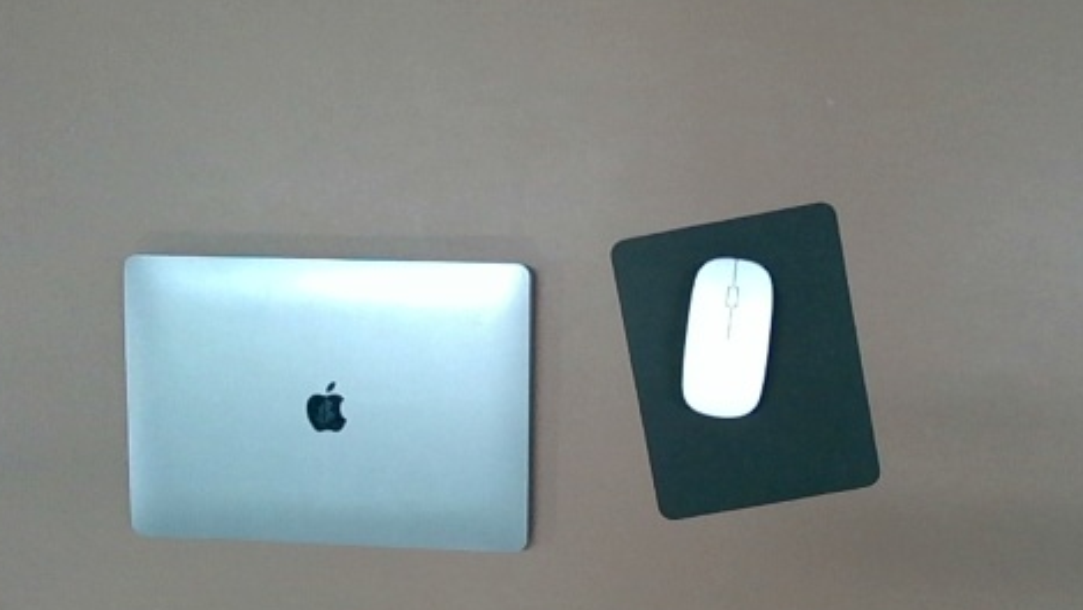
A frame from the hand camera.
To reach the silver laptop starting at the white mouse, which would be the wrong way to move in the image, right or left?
right
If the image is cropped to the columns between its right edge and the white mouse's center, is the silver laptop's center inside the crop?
no
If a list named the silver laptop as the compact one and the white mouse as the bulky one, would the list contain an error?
yes
